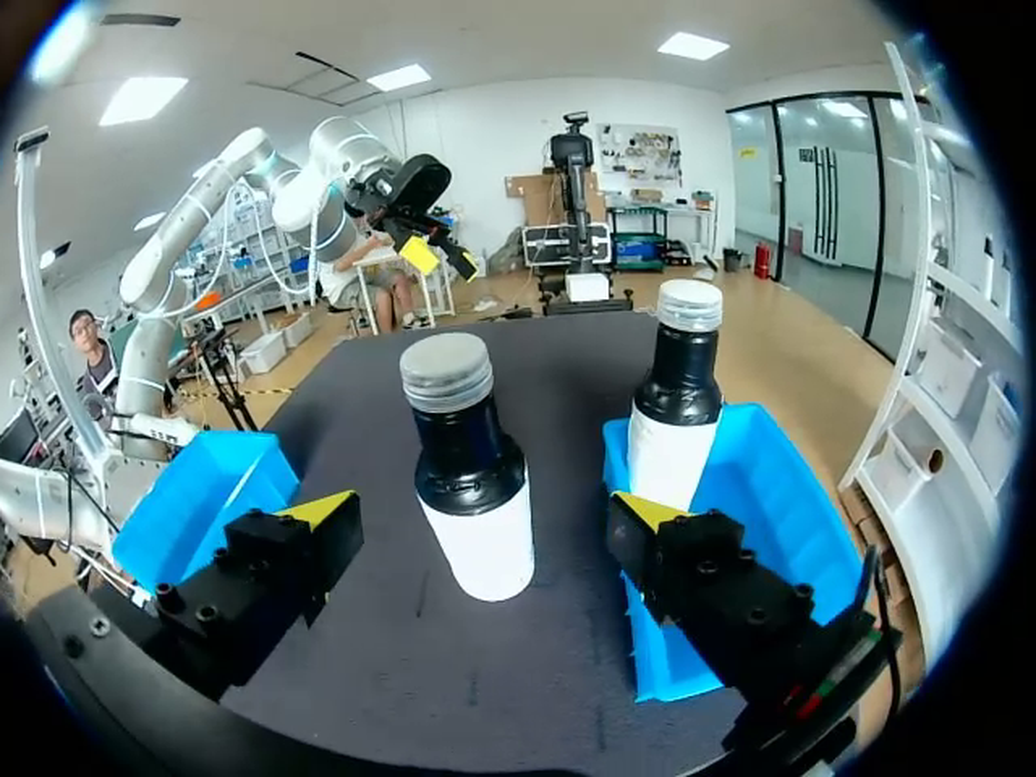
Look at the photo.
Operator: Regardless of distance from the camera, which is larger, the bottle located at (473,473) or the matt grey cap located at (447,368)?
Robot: The bottle.
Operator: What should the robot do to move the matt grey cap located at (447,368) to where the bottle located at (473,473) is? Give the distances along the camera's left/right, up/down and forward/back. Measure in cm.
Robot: Right 0.8 cm; down 4.9 cm; forward 2.2 cm.
